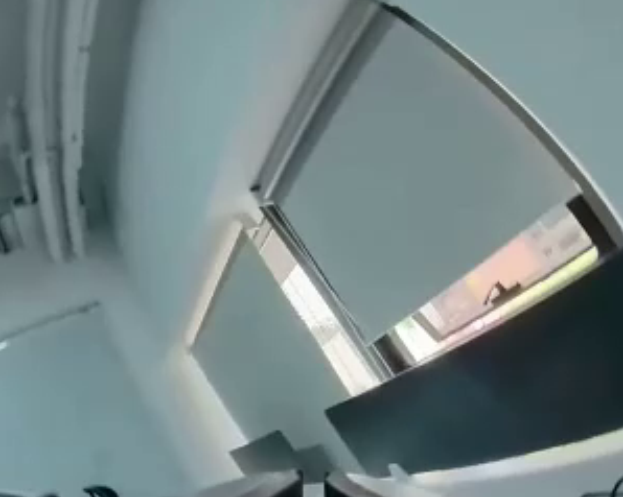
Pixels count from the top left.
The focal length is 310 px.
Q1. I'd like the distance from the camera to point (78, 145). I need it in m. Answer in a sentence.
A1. The camera is separated from point (78, 145) by 1.58 m.

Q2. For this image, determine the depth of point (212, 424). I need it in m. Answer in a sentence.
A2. Judging by eye, point (212, 424) is 1.87 m from the camera.

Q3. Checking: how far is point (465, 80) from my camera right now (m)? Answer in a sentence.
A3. From the lens, point (465, 80) is about 0.64 m away.

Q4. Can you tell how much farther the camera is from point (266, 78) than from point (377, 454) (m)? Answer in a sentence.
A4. In this image, point (266, 78) is behind point (377, 454) by roughly 0.17 m.

